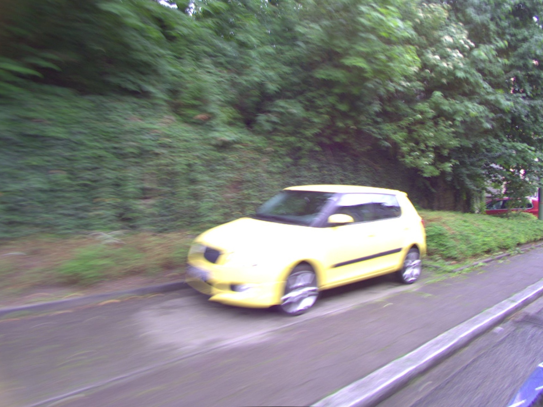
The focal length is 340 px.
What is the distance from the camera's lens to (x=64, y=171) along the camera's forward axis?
5163 millimetres

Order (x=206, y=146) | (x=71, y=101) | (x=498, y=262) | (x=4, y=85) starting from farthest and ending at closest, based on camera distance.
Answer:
1. (x=498, y=262)
2. (x=206, y=146)
3. (x=71, y=101)
4. (x=4, y=85)

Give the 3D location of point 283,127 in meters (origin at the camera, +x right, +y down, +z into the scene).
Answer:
(0.27, -1.62, 7.47)

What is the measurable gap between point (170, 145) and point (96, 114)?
122 centimetres

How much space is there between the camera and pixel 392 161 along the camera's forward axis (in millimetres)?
10299

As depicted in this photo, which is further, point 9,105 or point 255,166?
point 255,166

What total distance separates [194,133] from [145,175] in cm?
119

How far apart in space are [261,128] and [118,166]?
11.2 feet

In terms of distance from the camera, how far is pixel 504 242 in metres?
8.12

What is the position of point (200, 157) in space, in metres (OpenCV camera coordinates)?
(-1.34, -0.83, 6.39)

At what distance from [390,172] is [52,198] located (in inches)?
337

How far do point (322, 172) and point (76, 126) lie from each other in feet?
17.7

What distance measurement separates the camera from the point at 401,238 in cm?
507

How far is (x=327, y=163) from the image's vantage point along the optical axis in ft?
28.0

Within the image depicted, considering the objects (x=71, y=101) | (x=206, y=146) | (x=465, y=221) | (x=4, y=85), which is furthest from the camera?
(x=465, y=221)

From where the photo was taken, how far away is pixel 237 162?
6.91m

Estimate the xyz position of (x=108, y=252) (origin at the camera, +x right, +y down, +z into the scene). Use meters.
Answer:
(-2.29, 0.66, 4.80)

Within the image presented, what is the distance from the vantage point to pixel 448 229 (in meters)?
7.31

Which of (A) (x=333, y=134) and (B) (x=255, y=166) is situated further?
(A) (x=333, y=134)

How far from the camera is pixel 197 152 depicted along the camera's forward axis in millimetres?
6297

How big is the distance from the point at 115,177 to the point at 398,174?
26.3 ft

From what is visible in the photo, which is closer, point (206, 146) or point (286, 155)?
point (206, 146)

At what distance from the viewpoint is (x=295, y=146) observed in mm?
7648
